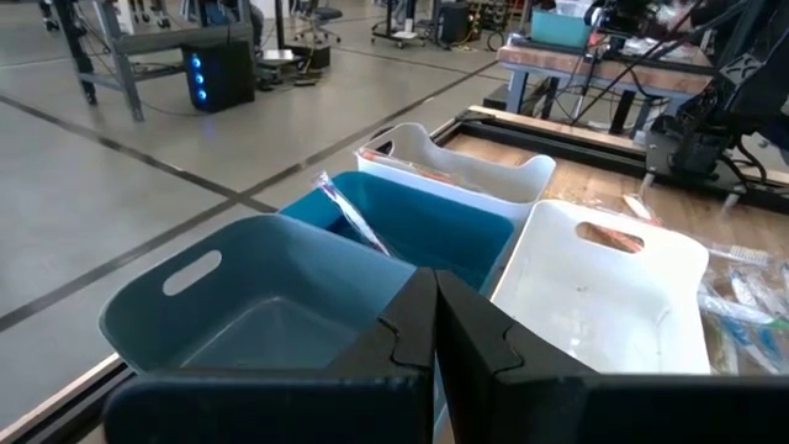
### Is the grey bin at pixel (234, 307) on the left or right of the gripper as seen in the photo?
Left, as far as I can tell.

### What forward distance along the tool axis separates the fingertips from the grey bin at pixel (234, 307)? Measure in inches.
Something like 7.3 in.

